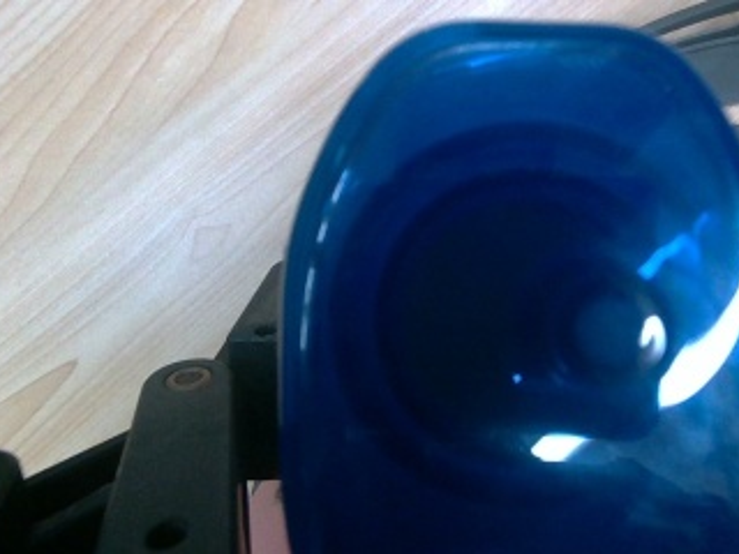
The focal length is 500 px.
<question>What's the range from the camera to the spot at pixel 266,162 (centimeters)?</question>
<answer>The spot at pixel 266,162 sits about 20.3 centimeters away.</answer>
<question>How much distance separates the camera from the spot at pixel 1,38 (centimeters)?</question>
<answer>Close to 21.1 centimeters.</answer>
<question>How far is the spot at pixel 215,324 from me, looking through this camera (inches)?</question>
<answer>Roughly 8.0 inches from the viewpoint.</answer>
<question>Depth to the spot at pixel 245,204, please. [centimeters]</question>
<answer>Its depth is about 20.3 centimeters.</answer>
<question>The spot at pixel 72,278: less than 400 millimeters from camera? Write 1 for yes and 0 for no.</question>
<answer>1</answer>
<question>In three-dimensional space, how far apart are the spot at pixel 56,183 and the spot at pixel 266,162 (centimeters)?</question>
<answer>Roughly 8.8 centimeters in a straight line.</answer>
